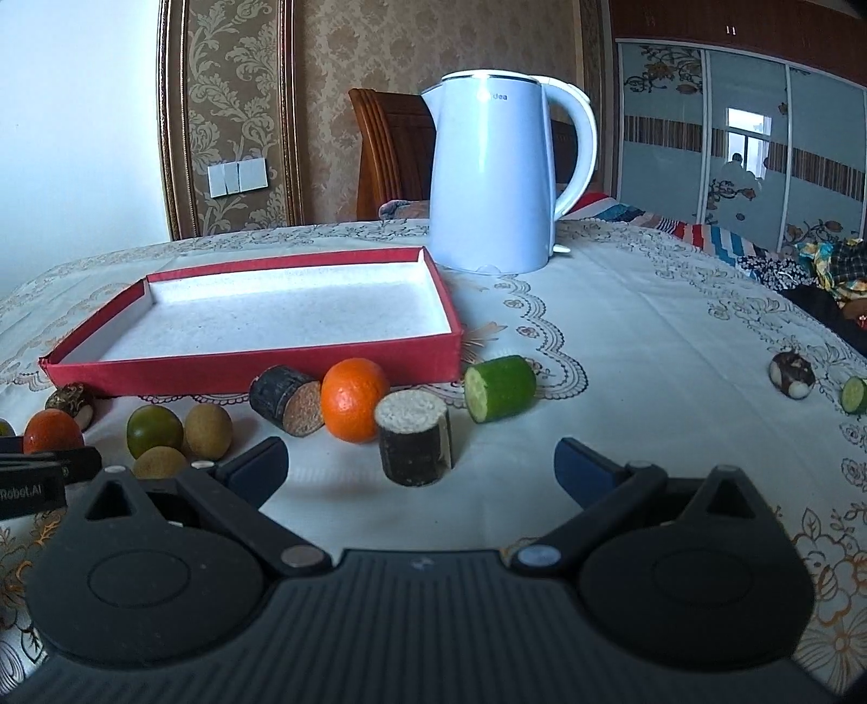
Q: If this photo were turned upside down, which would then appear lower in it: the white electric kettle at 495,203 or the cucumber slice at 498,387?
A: the white electric kettle
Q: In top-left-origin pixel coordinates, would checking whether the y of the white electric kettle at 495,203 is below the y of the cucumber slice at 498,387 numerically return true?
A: yes
